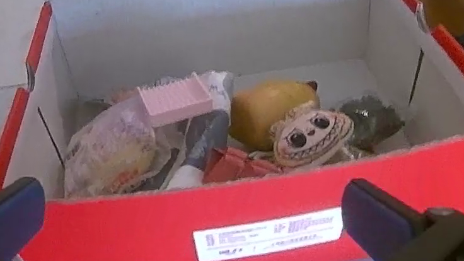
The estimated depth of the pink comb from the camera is 30.9 centimetres.
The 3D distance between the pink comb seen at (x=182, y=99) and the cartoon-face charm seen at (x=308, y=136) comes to 8.6 centimetres.
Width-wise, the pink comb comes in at 4.4 centimetres.
